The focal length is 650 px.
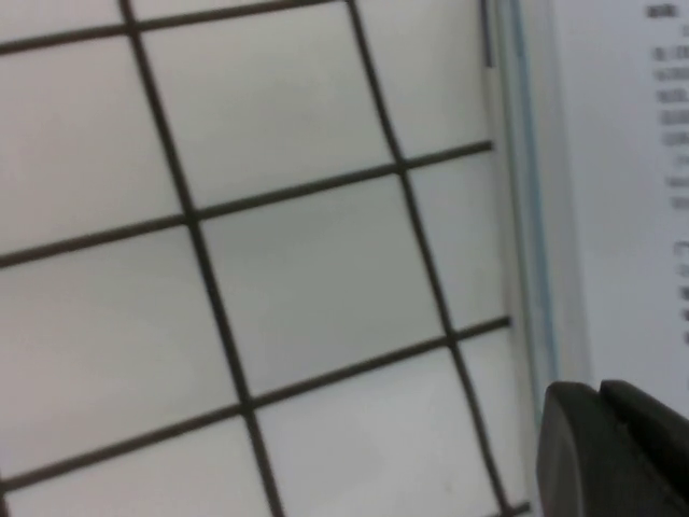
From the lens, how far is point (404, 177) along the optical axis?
0.625 feet

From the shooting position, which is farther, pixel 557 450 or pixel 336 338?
pixel 336 338

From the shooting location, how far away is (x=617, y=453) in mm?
86

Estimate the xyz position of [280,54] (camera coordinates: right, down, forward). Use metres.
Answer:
(-0.017, -0.059, 0.182)

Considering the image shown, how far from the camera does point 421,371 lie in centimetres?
18.2

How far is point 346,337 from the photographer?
0.177m

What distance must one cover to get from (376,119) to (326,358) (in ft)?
0.230

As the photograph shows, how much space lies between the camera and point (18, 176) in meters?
0.160

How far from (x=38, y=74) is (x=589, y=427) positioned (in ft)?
0.492

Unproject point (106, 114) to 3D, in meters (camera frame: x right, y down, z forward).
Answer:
(-0.060, -0.039, 0.167)

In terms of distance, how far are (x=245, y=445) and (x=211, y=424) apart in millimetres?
10

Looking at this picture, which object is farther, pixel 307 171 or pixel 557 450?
pixel 307 171

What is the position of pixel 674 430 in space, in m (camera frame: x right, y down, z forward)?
(0.047, 0.023, 0.092)

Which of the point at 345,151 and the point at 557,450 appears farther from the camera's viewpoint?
the point at 345,151

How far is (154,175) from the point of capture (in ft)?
0.553

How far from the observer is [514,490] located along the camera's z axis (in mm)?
186

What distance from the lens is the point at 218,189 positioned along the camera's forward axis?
0.568 feet

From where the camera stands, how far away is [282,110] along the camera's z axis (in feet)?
0.591

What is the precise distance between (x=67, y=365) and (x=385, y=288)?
8.4cm

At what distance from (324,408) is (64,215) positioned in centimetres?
8.2

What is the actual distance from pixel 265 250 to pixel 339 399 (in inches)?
1.76
